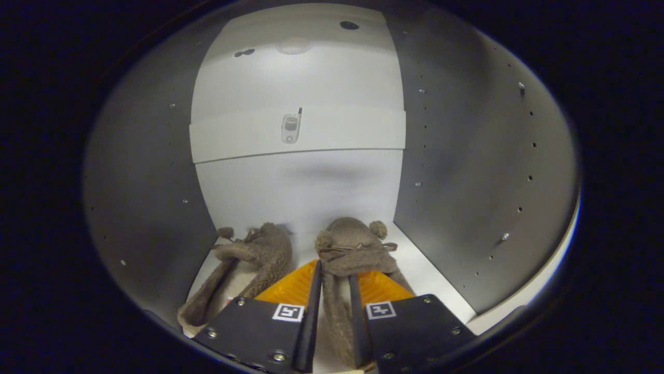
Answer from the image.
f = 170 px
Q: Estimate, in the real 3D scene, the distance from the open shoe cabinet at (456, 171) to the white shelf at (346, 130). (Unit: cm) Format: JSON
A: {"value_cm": 17}
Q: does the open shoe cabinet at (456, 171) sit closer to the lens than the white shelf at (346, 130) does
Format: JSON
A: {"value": true}
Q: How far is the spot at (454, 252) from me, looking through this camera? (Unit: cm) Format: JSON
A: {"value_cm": 16}
